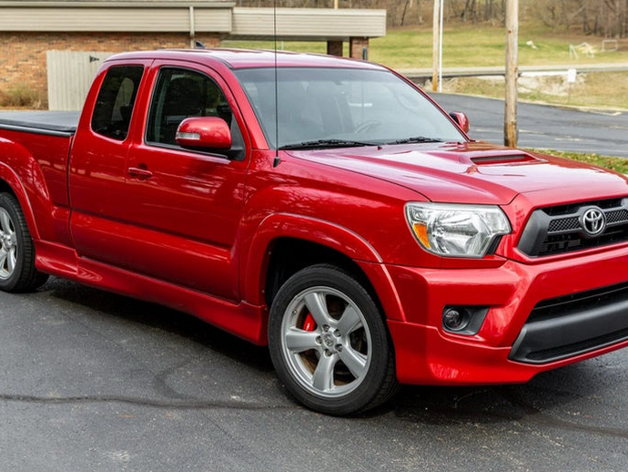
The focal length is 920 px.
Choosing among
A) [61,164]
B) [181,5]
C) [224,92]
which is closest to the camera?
[224,92]

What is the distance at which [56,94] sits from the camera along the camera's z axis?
34.6 m

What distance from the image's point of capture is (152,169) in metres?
5.70

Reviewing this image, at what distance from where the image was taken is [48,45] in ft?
115

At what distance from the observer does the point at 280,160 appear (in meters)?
5.00

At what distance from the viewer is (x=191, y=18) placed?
34.9 meters

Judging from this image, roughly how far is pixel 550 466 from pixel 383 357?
2.97 feet

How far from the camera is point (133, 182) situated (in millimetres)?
5840

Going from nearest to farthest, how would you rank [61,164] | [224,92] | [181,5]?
[224,92], [61,164], [181,5]

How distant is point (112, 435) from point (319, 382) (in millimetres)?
1072

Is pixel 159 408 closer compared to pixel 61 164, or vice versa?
pixel 159 408

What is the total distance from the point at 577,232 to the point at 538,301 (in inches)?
18.5

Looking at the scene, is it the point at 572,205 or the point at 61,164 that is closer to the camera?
the point at 572,205

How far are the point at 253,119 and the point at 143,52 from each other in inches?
59.3

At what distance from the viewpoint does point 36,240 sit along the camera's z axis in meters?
6.85

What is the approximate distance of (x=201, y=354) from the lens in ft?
19.1

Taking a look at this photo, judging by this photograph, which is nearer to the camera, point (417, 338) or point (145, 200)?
point (417, 338)

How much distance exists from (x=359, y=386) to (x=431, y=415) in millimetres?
498

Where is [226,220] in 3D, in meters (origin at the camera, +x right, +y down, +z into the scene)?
(-0.50, -0.09, 5.21)

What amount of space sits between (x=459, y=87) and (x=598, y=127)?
65.3ft

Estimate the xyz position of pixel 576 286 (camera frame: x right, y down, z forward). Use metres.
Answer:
(1.26, 0.24, 4.43)

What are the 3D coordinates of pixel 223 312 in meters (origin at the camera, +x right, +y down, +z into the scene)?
(-0.53, 0.44, 5.36)

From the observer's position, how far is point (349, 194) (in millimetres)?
4559
